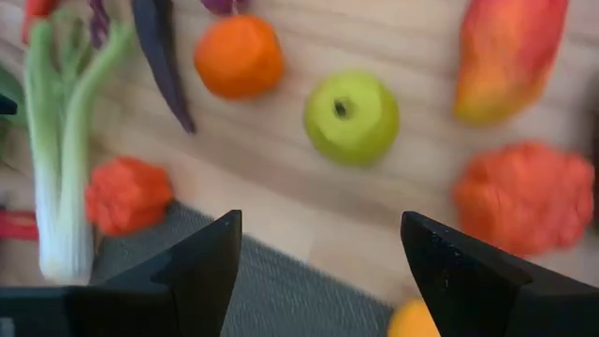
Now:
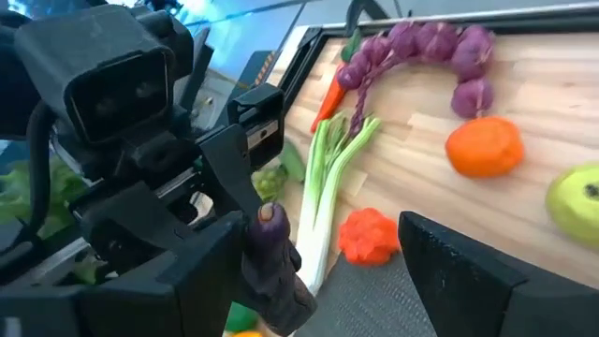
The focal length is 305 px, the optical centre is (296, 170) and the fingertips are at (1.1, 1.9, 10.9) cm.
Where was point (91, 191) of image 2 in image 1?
out of view
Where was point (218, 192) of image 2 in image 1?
out of view
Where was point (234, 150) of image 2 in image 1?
out of view
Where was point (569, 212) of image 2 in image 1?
[321, 134]
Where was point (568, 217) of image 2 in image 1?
[322, 141]
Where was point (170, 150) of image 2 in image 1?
out of view
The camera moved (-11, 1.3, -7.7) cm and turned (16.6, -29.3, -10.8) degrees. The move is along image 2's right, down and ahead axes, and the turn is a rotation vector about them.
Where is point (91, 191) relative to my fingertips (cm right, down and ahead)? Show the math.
Same point in image 1: out of view, so can't triangulate
Depth by eye ≈ 13.6 cm
Right of the camera ≈ -9.3 cm
Down from the camera ≈ 0.9 cm
Offset = (right, down, depth) - fingertips = (-9.3, 0.9, 13.6) - (1.1, 1.9, 10.9) = (-10.4, -1.0, 2.7) cm
Between the fingers? no
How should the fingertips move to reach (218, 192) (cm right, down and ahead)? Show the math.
Same point in image 1: out of view, so can't triangulate
Depth by eye ≈ 16.3 cm
Right of the camera = (x - centre x) · depth / focal length = (218 - 296) · 16.3 / 305 = -4.2 cm
Down from the camera = (y - centre y) · depth / focal length = (192 - 170) · 16.3 / 305 = 1.2 cm
Offset = (right, down, depth) - fingertips = (-4.2, 1.2, 16.3) - (1.1, 1.9, 10.9) = (-5.3, -0.7, 5.4) cm
Between the fingers? no
